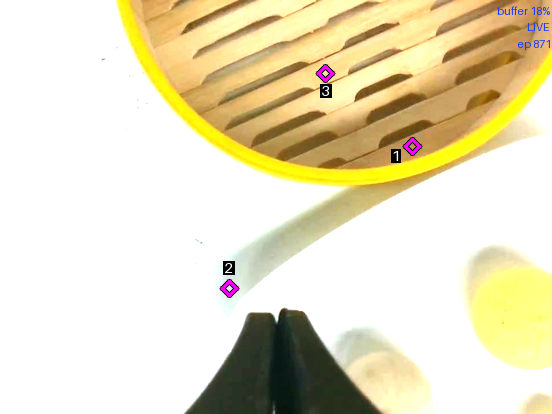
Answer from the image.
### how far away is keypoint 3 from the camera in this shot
I'd estimate 11.1 inches.

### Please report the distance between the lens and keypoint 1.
It's 11.1 inches away.

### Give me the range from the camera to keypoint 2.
Depth: 12.4 inches.

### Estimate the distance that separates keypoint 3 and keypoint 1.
Around 2.4 inches.

